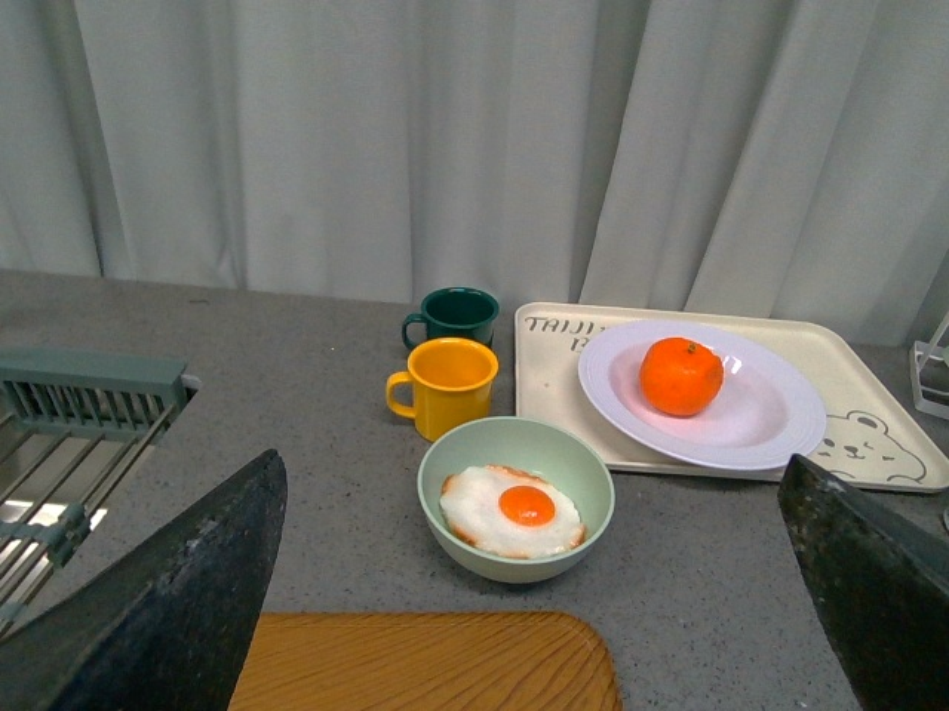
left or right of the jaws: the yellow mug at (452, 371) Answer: left
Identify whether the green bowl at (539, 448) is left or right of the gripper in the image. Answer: right
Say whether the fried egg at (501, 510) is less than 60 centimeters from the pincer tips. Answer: Yes.
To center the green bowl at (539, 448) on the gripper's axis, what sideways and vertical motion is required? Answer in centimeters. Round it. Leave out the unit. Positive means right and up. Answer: [4, -22]
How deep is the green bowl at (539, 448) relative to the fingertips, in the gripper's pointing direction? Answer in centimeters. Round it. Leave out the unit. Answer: 29
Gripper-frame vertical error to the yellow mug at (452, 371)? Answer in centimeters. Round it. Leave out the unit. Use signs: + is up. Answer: -21
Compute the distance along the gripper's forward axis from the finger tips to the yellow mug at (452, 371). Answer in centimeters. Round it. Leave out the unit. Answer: 39
